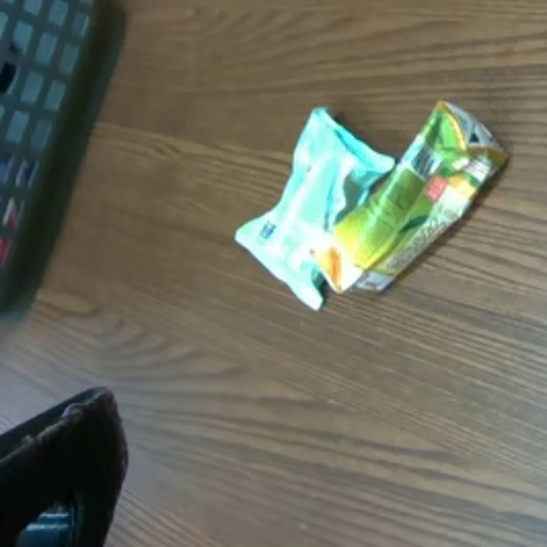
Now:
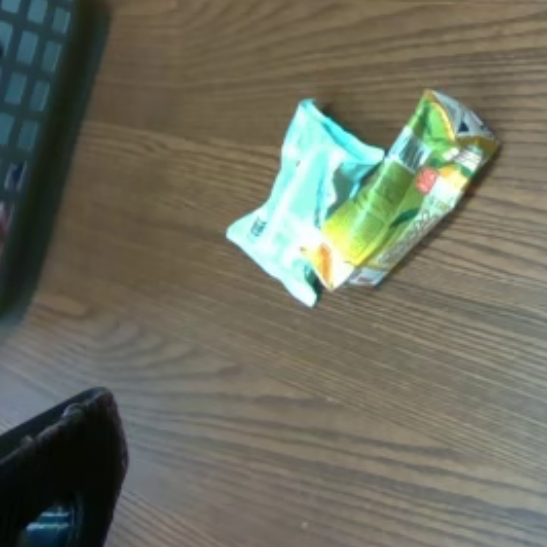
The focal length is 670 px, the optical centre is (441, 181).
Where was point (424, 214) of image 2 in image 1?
[432, 222]
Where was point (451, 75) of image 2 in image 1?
[462, 88]
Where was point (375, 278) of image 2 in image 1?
[381, 283]
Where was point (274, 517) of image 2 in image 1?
[272, 518]
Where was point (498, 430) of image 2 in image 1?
[498, 435]
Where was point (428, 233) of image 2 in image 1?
[435, 240]
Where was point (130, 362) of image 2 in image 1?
[132, 362]
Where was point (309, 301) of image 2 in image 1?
[315, 304]
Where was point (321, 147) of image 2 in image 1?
[333, 154]
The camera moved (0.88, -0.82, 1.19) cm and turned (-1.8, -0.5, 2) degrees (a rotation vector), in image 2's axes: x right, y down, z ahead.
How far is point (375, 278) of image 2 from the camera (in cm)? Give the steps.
In image 1: (381, 283)
Lens distortion: small
Without the rotation = (381, 283) rotated by (1.8, 0.5, -2) degrees = (390, 263)
Shift in x = 390 - 375 = 15 px
Pixels from centre = 390 - 441 = -51 px
Depth = (focal length * move right - pixels from centre * move ahead) / shift = (670 * 0.88 - (-51) * 1.19) / 15 = (589.6 - (-60.69)) / 15 = 650.29 / 15 = 43.4 cm
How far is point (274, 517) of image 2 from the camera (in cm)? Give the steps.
In image 1: (272, 518)
Lens distortion: small
Without the rotation = (272, 518) rotated by (1.8, 0.5, -2) degrees = (292, 497)
Shift in y = 497 - 517 = -20 px
Pixels from centre = 497 - 181 = 316 px
Depth = (focal length * move down - pixels from centre * move ahead) / shift = (670 * (-0.82) - 316 * 1.19) / (-20) = (-549.4 - 376.04) / (-20) = -925.44 / (-20) = 46.3 cm
